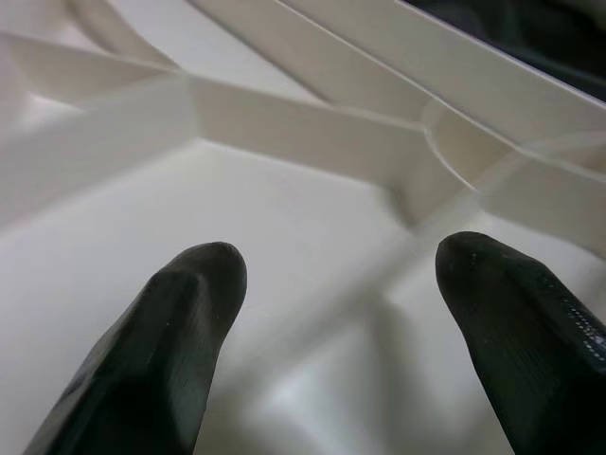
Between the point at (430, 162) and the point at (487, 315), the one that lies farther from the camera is the point at (430, 162).
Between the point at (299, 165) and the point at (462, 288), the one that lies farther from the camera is the point at (299, 165).
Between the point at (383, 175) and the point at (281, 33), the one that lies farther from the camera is the point at (281, 33).
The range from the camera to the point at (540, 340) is 6.3 centimeters.
